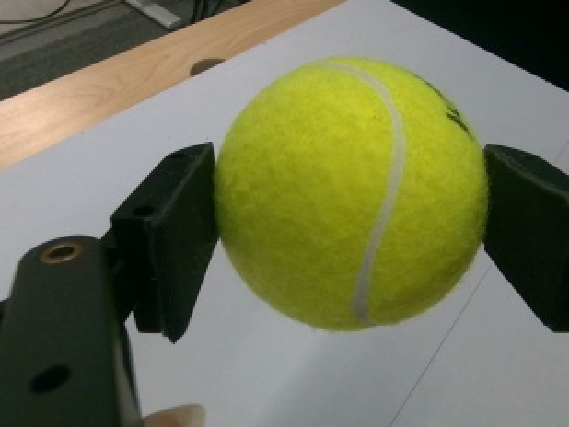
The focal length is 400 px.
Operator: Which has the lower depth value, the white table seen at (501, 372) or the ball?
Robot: ball
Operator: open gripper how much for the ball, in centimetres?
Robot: 5.6
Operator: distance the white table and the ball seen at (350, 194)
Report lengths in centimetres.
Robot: 22.5
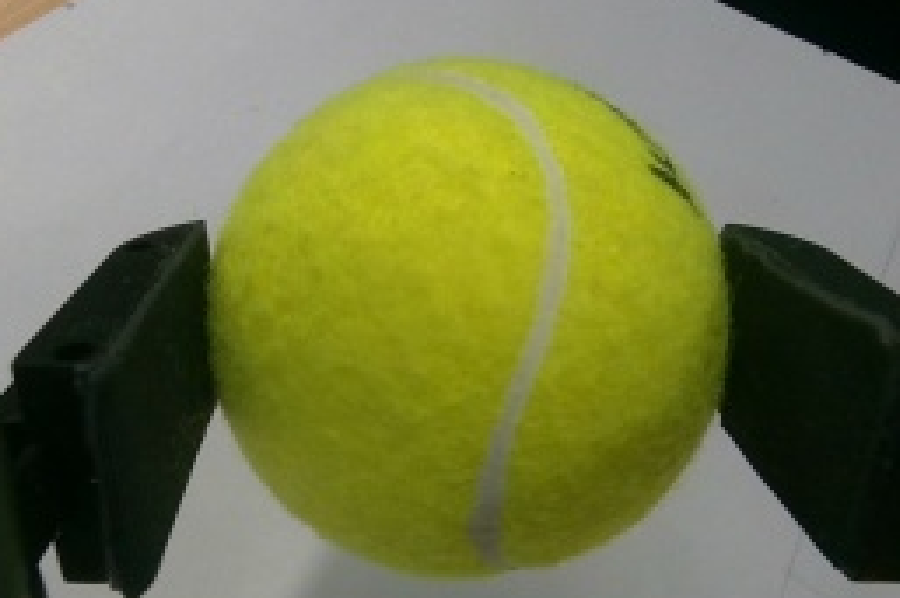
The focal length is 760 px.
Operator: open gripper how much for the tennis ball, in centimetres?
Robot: 5.5
